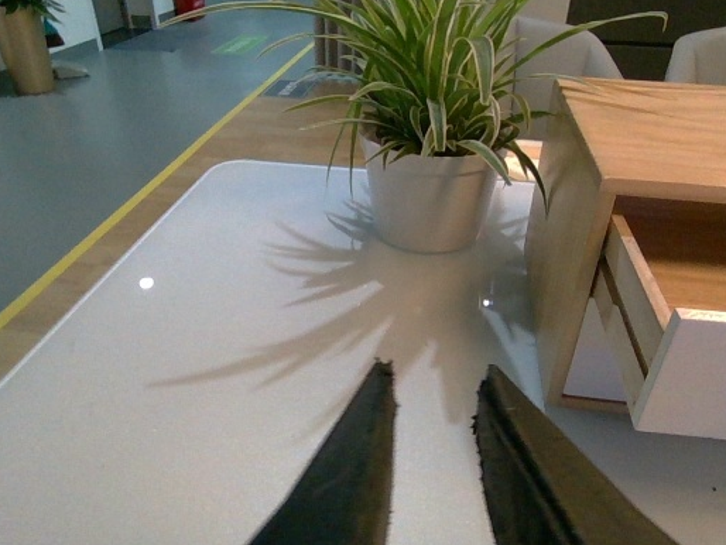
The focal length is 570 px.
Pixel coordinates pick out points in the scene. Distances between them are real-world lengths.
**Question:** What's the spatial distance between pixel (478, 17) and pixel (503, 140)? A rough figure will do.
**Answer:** Approximately 13cm

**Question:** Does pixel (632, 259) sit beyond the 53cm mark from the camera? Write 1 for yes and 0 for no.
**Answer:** 0

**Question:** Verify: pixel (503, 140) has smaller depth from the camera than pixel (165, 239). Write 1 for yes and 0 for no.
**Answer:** 1

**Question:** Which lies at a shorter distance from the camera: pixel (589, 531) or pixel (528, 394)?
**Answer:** Pixel (589, 531)

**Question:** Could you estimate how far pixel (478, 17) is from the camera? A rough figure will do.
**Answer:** Approximately 57cm

